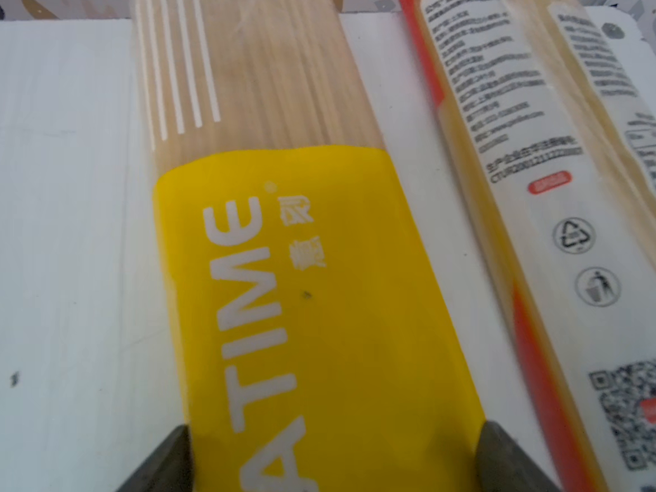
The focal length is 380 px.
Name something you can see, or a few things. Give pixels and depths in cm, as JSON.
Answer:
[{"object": "red bag", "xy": [534, 128], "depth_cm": 12.8}]

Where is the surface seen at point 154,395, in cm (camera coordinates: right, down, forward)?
(-5.0, 4.0, 11.2)

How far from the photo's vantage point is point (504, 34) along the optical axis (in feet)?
0.473

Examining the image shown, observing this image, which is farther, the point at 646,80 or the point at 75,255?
the point at 646,80

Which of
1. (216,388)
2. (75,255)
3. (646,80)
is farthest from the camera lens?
(646,80)

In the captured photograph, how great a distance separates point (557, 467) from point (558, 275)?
0.053 m

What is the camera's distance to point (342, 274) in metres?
0.105

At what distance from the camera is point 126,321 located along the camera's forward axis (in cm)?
11.9

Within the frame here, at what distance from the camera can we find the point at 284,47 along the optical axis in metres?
0.134

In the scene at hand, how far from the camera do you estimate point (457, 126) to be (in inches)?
5.66

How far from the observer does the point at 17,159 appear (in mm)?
135

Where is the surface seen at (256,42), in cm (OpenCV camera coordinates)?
(-2.5, -6.8, 13.2)

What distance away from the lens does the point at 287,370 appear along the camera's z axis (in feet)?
0.309

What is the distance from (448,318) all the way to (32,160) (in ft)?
0.496

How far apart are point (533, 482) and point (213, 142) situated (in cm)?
11.3

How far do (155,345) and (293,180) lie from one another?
0.063 metres

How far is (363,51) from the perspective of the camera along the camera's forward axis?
17.3cm

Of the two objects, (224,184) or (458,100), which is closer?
(224,184)
